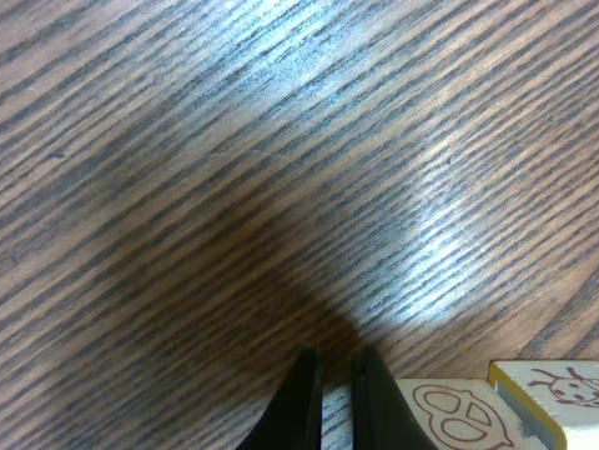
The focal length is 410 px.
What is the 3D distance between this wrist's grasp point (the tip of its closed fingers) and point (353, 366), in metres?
0.007

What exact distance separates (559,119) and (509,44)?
0.070 feet

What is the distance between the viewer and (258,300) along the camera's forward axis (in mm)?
96

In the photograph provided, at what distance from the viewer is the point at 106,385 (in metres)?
0.098

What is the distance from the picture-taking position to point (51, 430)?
9.9cm

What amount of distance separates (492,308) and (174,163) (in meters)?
0.083

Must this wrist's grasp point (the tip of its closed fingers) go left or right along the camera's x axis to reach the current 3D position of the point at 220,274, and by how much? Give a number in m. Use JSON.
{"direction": "left", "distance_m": 0.025}

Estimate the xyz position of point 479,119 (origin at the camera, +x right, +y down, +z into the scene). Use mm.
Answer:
(42, -24, 90)

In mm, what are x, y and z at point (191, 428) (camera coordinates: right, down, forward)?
(-26, 49, 100)

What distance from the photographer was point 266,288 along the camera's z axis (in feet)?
0.312

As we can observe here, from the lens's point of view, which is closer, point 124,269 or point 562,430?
point 562,430

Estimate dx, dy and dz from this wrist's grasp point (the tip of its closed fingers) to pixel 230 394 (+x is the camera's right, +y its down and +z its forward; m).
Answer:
(-0.023, 0.007, 0.004)

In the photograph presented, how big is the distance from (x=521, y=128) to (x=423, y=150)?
0.079 ft

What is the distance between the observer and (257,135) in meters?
0.089

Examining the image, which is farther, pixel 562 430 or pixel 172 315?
pixel 172 315

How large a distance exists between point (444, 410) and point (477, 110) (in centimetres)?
6.8

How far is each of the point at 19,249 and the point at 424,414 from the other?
3.72 inches

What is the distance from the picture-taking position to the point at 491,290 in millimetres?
98

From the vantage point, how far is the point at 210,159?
0.294 feet

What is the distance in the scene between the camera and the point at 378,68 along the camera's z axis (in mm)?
87

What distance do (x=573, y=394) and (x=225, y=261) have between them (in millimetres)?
83

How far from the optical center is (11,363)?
0.096 m

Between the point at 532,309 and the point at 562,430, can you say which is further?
the point at 532,309

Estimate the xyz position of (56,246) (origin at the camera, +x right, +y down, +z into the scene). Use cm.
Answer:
(-5.2, 0.5, 9.2)
